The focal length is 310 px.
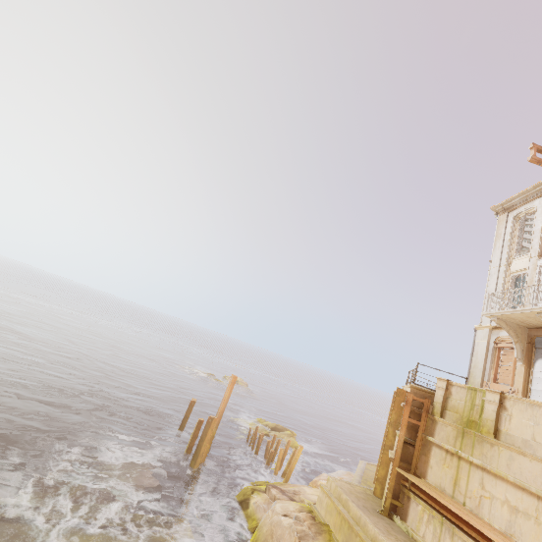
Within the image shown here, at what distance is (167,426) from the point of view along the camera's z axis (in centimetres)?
2593

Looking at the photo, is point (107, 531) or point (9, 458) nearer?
point (107, 531)

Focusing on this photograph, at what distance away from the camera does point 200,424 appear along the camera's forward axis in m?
19.7

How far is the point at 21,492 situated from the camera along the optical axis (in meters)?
12.3

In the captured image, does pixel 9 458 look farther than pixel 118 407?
No

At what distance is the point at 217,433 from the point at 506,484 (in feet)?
78.3

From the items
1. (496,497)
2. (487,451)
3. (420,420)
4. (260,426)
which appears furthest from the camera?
(260,426)

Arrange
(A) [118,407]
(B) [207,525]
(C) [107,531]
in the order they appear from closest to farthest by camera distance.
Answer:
(C) [107,531]
(B) [207,525]
(A) [118,407]

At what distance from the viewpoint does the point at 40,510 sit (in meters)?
11.4

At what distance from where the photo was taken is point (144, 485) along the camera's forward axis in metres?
15.2

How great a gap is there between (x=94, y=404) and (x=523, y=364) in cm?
2859

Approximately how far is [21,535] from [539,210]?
86.6 feet

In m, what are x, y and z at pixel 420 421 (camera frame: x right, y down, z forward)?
(6.28, 6.28, 12.98)

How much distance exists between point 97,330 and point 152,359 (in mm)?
20918

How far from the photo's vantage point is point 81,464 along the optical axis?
1598cm

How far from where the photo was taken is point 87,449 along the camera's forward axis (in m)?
18.2

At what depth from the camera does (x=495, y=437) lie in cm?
1018

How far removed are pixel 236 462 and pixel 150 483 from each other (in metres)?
9.21

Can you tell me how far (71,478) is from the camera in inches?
563

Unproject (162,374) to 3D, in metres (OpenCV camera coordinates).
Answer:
(-15.30, 14.71, 46.10)

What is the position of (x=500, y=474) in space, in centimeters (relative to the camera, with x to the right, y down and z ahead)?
(705, 624, 945)

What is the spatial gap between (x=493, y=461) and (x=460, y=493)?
5.56 feet

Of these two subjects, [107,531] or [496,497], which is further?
[107,531]
